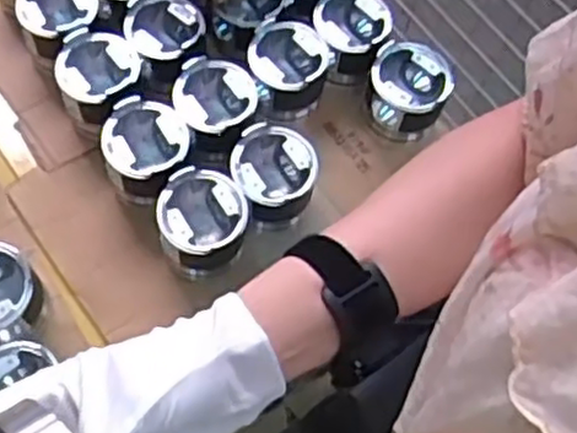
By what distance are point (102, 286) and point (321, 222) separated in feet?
0.912

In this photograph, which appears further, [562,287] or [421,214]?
[421,214]

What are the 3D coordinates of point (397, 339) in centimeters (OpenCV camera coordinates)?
(5.9, 6.6, 43.7)

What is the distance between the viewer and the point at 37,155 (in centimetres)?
99.8

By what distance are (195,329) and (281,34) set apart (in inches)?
26.67

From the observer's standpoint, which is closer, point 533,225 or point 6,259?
point 533,225

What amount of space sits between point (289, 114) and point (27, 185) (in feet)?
1.118

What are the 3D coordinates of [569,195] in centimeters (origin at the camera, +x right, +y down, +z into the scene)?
(9.6, -0.7, 27.3)

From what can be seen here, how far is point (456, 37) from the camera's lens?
0.933 m

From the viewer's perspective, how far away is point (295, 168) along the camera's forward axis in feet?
3.055

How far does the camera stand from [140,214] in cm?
98.9

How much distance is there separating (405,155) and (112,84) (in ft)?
1.270

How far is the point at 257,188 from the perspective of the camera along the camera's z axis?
2.941 feet

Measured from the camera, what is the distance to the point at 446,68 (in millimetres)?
967

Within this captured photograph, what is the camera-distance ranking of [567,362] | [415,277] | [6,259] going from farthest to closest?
[6,259] → [415,277] → [567,362]

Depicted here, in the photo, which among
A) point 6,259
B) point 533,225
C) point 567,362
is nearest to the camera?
point 567,362

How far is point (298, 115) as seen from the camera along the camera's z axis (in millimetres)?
1018

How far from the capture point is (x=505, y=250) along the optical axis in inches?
12.03

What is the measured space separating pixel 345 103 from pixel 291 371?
0.690 meters

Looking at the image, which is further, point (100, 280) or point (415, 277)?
point (100, 280)

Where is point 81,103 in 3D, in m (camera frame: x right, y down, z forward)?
(-0.247, -0.135, 0.935)

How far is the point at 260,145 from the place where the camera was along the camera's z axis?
37.01 inches

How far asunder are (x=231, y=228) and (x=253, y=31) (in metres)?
0.268
